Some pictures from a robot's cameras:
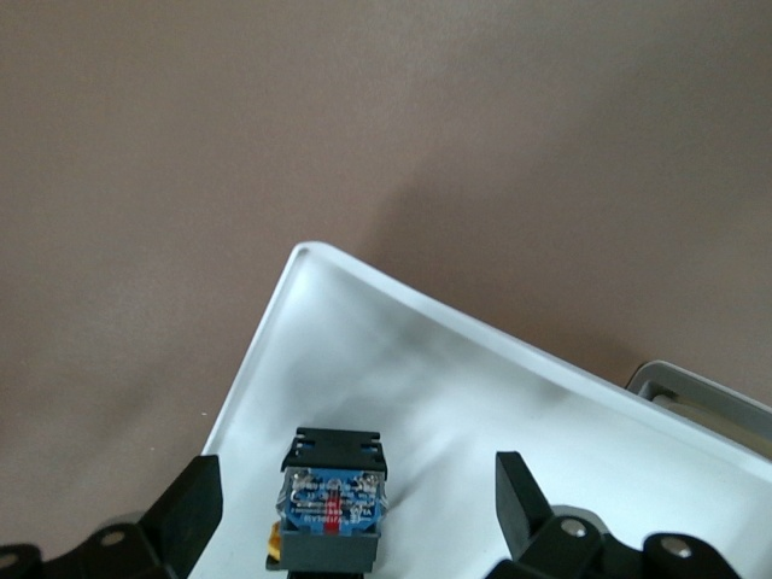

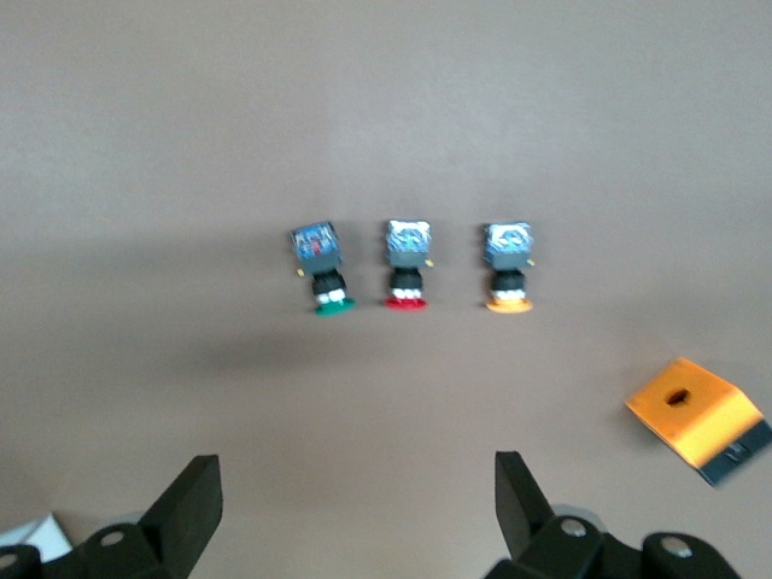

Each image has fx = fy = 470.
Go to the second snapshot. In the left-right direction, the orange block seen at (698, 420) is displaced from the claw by 0.27 meters right.
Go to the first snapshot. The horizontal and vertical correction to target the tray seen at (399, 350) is 0.02 meters right and 0.03 meters up.
